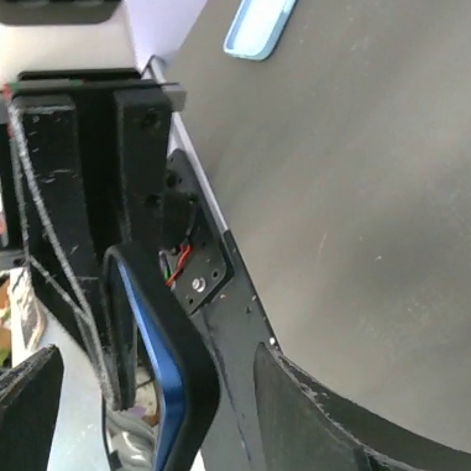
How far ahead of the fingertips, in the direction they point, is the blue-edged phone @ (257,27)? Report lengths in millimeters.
423
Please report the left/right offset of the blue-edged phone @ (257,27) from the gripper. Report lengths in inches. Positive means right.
+3.6
